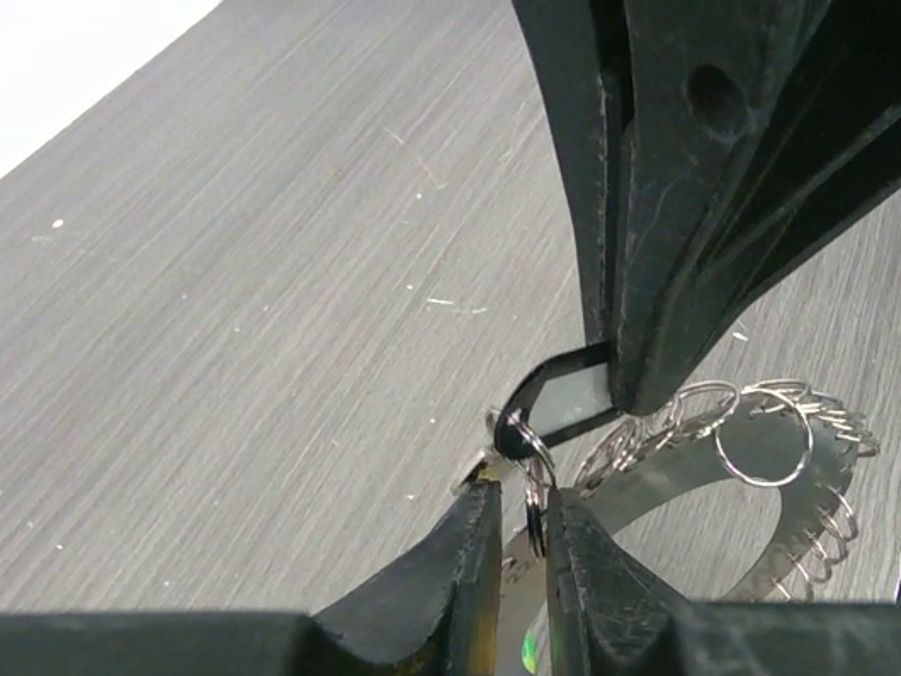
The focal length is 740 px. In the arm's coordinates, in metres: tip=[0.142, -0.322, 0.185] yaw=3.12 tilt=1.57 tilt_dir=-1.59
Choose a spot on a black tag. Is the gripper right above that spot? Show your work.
Black tag: pixel (570, 394)
Spot straight below the gripper: (521, 500)
Gap right in the image ≈ 0.013 m
Gap up in the image ≈ 0.007 m
Image right, in the arm's axes = (cos(yaw), sin(yaw)) = (cos(3.12), sin(3.12)) = (-1.000, 0.022)
Image up, in the arm's axes = (-sin(yaw), cos(yaw)) = (-0.022, -1.000)
Move = gap right * image right + gap up * image up = 0.013 * (-1.000, 0.022) + 0.007 * (-0.022, -1.000) = (-0.013, -0.007) m
Target = tip + move = (0.142, -0.322) + (-0.013, -0.007) = (0.129, -0.329) m
Length of the move = sqrt((-0.013)^2 + (-0.007)^2) = 0.015 m
Lined up (within 0.02 m)? 0.015 < 0.02, so yes
